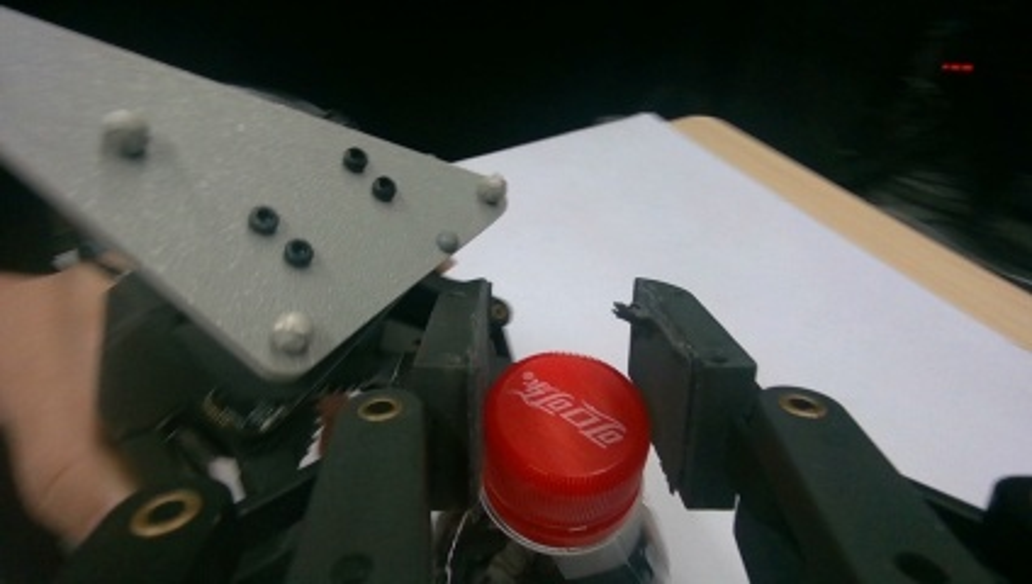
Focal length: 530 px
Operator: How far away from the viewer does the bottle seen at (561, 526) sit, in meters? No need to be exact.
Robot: 0.09 meters.
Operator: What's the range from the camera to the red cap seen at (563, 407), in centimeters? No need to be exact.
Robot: 8 centimeters.
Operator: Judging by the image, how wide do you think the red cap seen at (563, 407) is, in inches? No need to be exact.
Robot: 1 inch.
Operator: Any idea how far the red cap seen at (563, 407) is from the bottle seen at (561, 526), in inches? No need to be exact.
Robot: 1 inch.
